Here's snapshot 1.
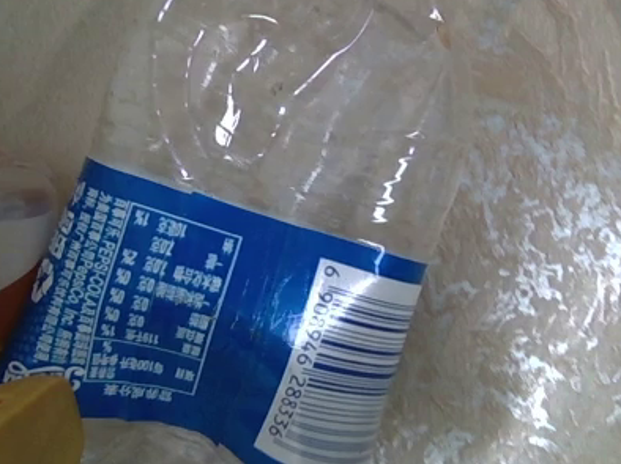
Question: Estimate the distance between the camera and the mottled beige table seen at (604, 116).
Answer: ~139 millimeters

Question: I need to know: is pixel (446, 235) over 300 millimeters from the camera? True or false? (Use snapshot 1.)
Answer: false

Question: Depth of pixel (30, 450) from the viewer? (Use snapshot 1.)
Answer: ~88 millimeters

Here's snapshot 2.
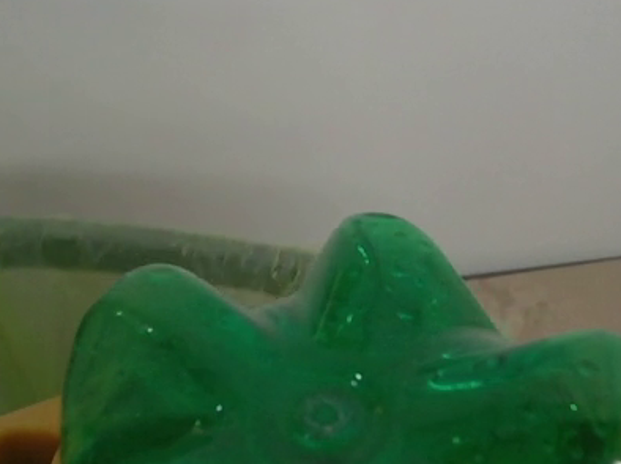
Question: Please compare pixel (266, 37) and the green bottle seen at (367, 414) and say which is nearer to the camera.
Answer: the green bottle seen at (367, 414)

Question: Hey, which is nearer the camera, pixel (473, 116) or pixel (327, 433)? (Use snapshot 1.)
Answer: pixel (327, 433)

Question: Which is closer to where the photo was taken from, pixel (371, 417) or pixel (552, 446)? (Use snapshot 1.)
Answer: pixel (371, 417)

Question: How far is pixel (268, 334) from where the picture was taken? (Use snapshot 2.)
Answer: ~70 millimeters

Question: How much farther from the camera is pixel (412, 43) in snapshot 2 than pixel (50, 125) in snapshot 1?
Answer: 328 millimeters

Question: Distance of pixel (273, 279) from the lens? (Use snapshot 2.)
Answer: ~253 millimeters

